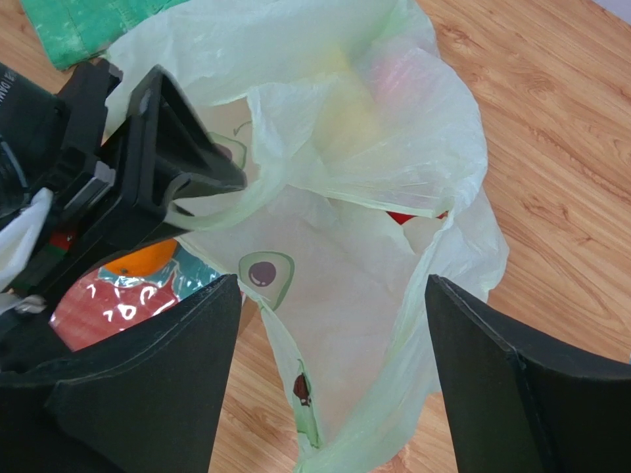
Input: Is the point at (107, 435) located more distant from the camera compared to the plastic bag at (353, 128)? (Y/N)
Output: N
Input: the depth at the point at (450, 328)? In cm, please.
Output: 11.6 centimetres
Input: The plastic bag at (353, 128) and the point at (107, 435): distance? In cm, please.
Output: 33.1 centimetres
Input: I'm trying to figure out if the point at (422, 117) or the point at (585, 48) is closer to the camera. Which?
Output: The point at (422, 117)
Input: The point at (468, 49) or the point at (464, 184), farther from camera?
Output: The point at (468, 49)
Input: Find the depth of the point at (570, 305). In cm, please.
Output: 44.6 centimetres
